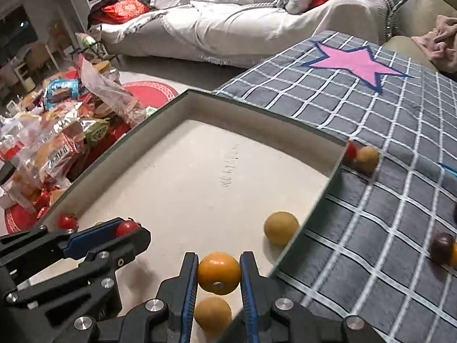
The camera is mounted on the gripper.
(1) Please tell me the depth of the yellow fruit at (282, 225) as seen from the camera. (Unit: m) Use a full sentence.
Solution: The camera sees the yellow fruit at (282, 225) at a depth of 0.168 m.
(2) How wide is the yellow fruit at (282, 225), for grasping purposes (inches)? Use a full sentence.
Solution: To fit around the yellow fruit at (282, 225), the fingers should spread 0.9 in.
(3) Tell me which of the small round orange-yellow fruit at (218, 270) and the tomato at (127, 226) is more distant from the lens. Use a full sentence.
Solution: Out of the small round orange-yellow fruit at (218, 270) and the tomato at (127, 226), the one further from the camera is the tomato.
